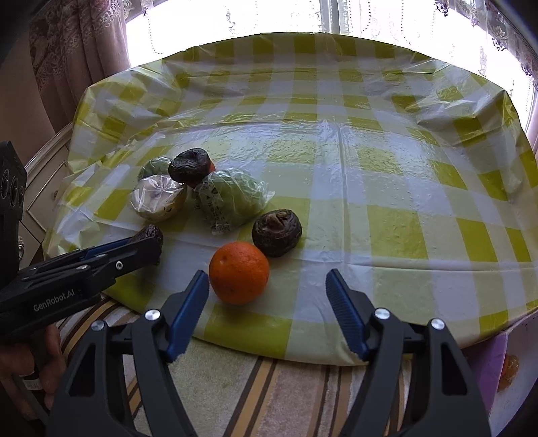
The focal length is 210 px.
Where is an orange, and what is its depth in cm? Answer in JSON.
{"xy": [238, 267], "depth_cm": 11.8}
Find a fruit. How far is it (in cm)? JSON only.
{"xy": [277, 231], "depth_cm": 14.9}
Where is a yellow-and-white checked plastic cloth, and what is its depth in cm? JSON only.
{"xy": [402, 161], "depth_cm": 22.0}
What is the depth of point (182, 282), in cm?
15.1
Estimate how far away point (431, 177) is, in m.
0.197
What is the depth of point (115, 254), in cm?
10.9
